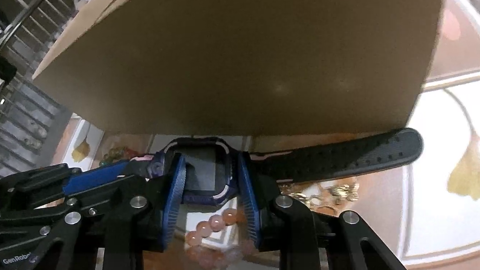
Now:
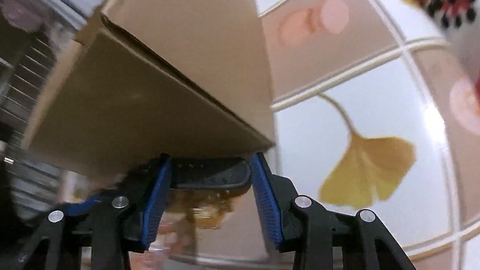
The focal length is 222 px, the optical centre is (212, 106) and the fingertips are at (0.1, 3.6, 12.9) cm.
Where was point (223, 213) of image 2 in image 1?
[347, 201]
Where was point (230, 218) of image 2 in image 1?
[353, 206]
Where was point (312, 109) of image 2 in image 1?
[437, 100]
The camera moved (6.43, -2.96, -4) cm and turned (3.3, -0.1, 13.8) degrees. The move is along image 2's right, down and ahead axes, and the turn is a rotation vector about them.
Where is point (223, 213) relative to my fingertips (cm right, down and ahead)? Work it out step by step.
Match in image 1: (347, 201)
Lens distortion: too large to triangulate
Depth ≈ 12.1 cm
Right of the camera ≈ 0.6 cm
Down from the camera ≈ 6.3 cm
Offset = (right, down, depth) - fingertips = (0.6, 6.3, 12.1) - (0.1, 3.6, 12.9) = (0.5, 2.7, -0.8) cm
Would the fingertips close on that exact spot? no
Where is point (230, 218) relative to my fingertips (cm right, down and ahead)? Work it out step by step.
Match in image 1: (353, 206)
Lens distortion: too large to triangulate
Depth ≈ 11.7 cm
Right of the camera ≈ 1.0 cm
Down from the camera ≈ 6.5 cm
Offset = (right, down, depth) - fingertips = (1.0, 6.5, 11.7) - (0.1, 3.6, 12.9) = (0.9, 2.9, -1.2) cm
Would the fingertips close on that exact spot? no
